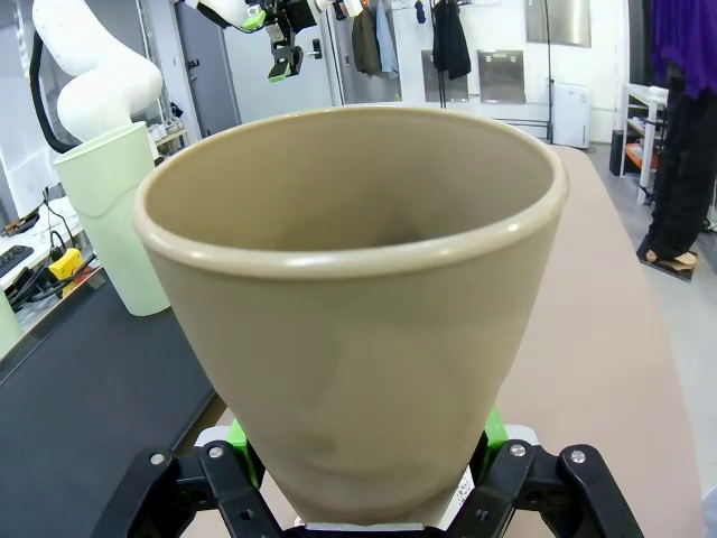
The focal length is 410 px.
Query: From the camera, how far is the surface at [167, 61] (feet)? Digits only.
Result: 12.1
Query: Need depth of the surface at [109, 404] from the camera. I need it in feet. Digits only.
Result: 0.8
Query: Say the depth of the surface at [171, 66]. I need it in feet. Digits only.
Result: 12.3
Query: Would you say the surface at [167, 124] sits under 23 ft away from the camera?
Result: yes
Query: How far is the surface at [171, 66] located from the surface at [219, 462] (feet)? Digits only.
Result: 16.0
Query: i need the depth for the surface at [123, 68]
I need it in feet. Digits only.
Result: 1.8
